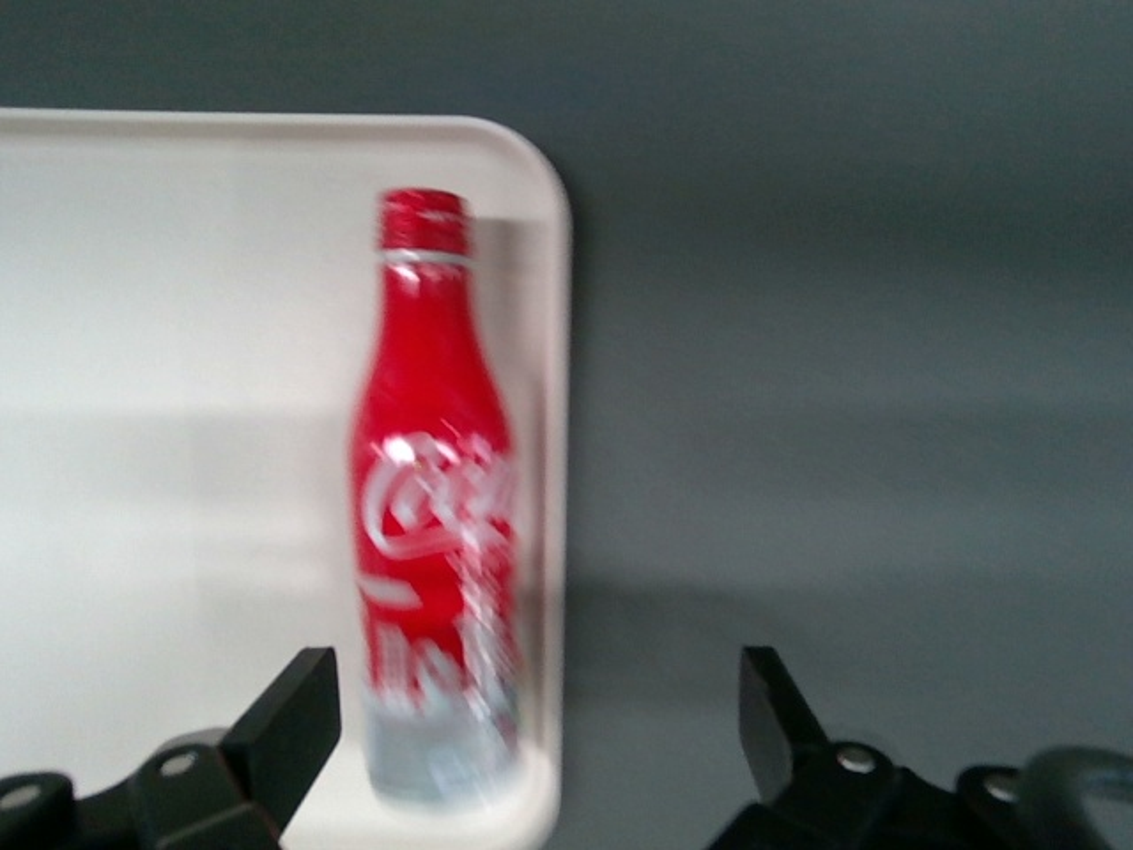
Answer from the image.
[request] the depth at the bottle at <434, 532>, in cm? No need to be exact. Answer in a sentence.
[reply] Looking through the camera, the bottle at <434, 532> is about 20 cm away.
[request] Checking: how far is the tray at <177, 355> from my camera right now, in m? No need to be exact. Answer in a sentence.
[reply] The camera sees the tray at <177, 355> at a depth of 0.25 m.
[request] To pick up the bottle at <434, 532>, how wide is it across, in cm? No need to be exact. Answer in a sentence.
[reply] Edge to edge, the bottle at <434, 532> spans 5 cm.
